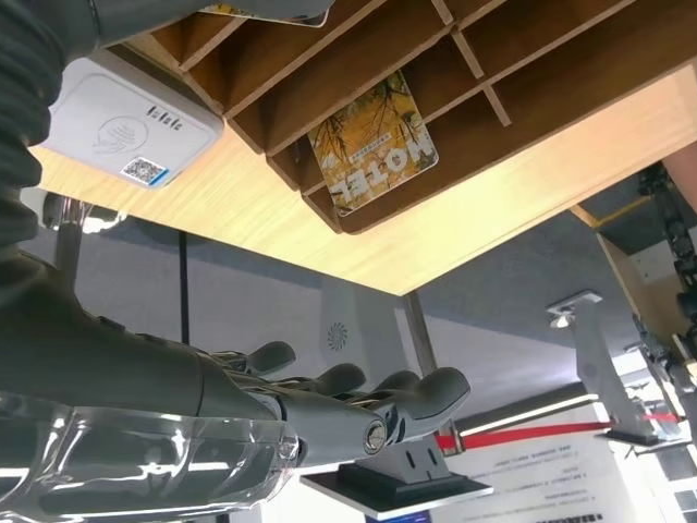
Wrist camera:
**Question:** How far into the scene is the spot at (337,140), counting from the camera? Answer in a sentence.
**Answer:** From the viewpoint of this photo, the spot at (337,140) is 22.8 centimeters away.

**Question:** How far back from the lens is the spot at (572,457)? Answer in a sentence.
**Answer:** In this image, the depth of the spot at (572,457) is roughly 581.2 centimeters.

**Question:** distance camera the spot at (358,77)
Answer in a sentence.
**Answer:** Along the camera's viewing axis, the spot at (358,77) is 20.5 centimeters out.

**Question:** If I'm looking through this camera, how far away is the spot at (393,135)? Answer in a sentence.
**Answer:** The spot at (393,135) has a depth from the camera of 21.3 centimeters.

